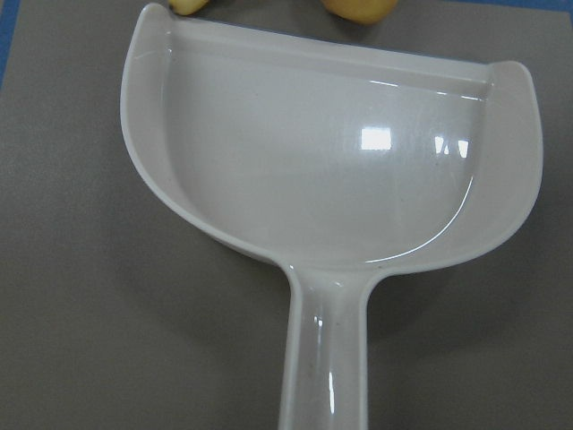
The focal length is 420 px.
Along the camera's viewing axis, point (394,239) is 0.245m out.
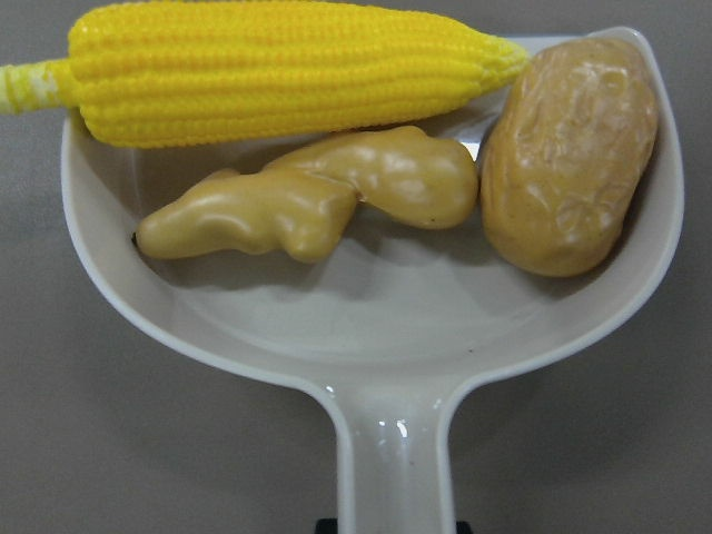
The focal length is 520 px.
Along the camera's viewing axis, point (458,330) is 0.202m out.
